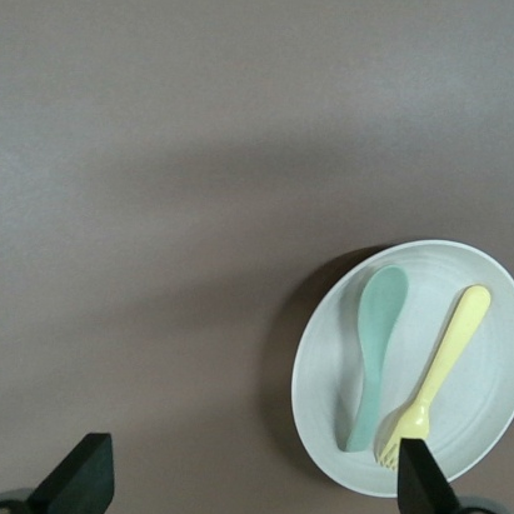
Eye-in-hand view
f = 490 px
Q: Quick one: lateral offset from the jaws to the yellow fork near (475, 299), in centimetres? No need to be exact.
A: For the yellow fork near (475, 299): 16 centimetres to the right.
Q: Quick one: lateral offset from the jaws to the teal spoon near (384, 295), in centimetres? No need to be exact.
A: For the teal spoon near (384, 295): 8 centimetres to the right.
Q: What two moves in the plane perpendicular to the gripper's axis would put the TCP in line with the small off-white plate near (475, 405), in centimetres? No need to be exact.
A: The alignment correction needed for the small off-white plate near (475, 405) in the end effector's frame is 17 centimetres to the right and 6 centimetres down.
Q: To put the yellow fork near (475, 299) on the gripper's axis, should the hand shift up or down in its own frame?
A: To aim directly at the yellow fork near (475, 299), the end effector must shift, in its own frame, up.
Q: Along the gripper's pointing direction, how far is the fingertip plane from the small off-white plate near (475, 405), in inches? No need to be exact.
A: 9 inches forward.
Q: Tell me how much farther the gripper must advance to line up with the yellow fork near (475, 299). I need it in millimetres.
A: Something like 214 millimetres.
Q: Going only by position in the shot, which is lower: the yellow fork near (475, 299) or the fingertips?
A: In the shot, the fingertips appear lower than the yellow fork near (475, 299).
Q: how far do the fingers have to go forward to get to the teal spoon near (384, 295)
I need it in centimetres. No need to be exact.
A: 18 centimetres along the approach axis.
